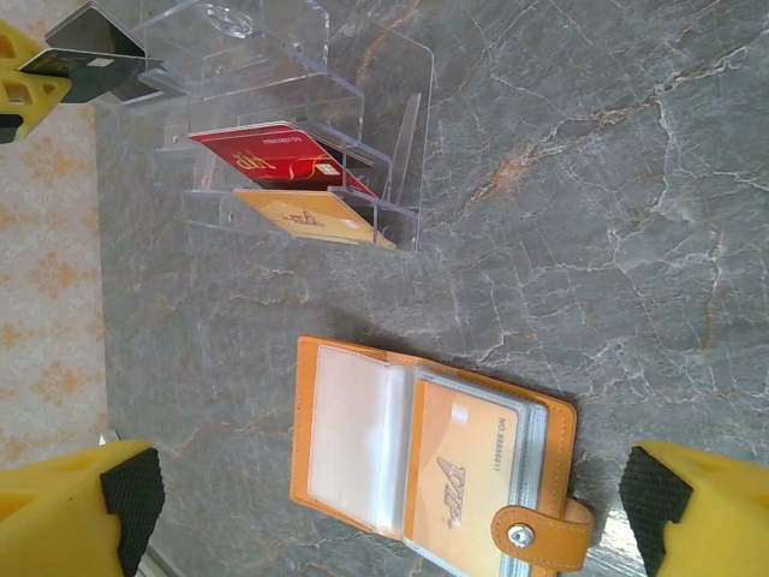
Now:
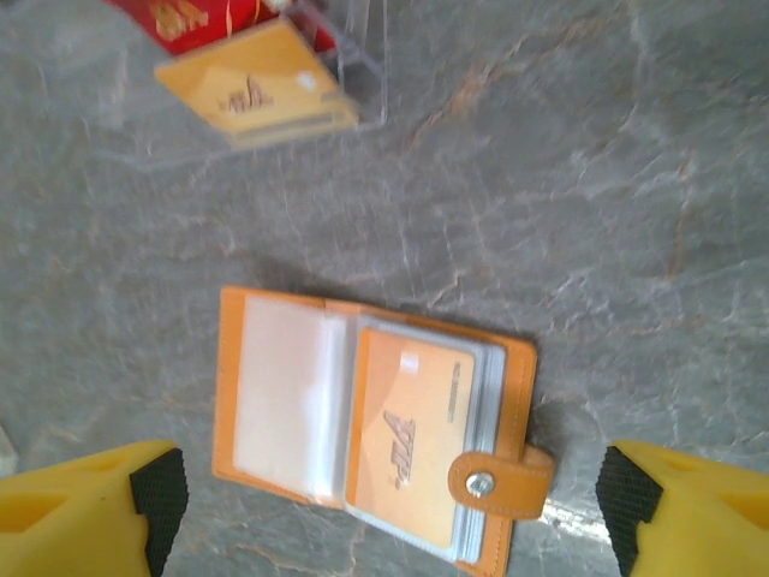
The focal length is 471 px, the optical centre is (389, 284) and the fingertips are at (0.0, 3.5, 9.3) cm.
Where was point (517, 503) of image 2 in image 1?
[557, 556]
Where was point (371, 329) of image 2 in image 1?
[426, 381]
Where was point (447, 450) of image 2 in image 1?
[494, 497]
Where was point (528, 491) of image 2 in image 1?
[567, 545]
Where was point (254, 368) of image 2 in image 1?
[325, 407]
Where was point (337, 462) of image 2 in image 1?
[396, 498]
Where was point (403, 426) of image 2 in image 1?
[454, 471]
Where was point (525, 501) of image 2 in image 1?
[565, 555]
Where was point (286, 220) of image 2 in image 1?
[353, 276]
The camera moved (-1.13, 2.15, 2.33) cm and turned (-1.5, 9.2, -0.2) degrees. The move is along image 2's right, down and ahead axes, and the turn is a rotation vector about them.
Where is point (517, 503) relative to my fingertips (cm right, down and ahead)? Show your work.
Match in image 1: (557, 556)
Lens distortion: small
Corrected for the turn = (557, 556) rotated by (1.5, -9.2, 0.2) degrees = (473, 529)
Parallax in x = 473 - 517 = -44 px
Pixels from centre = 473 - 389 = 84 px
Depth = (focal length · move right - pixels from centre · move ahead) / parallax = (471 · (-1.13) - 84 · 2.33) / (-44) = (-532.23 - 195.72) / (-44) = -727.95 / (-44) = 16.5 cm
Right of the camera = (x - centre x) · depth / focal length = (517 - 389) · 16.5 / 471 = 4.5 cm
Down from the camera = (y - centre y) · depth / focal length = (503 - 284) · 16.5 / 471 = 7.7 cm
Offset = (right, down, depth) - fingertips = (4.5, 7.7, 16.5) - (0.0, 3.5, 9.3) = (4.5, 4.2, 7.2) cm
Between the fingers? no
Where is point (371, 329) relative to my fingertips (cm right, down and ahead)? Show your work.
Match in image 1: (426, 381)
Lens distortion: small
Corrected for the turn = (426, 381) rotated by (1.5, -9.2, 0.2) degrees = (350, 368)
Parallax in y = 368 - 329 = 39 px
Pixels from centre = 368 - 284 = 84 px
Depth = (focal length · move down - pixels from centre · move ahead) / parallax = (471 · 2.15 - 84 · 2.33) / 39 = (1012.65 - 195.72) / 39 = 816.93 / 39 = 20.9 cm
Right of the camera = (x - centre x) · depth / focal length = (371 - 389) · 20.9 / 471 = -0.8 cm
Down from the camera = (y - centre y) · depth / focal length = (329 - 284) · 20.9 / 471 = 2.0 cm
Offset = (right, down, depth) - fingertips = (-0.8, 2.0, 20.9) - (0.0, 3.5, 9.3) = (-0.8, -1.5, 11.6) cm
Between the fingers? no
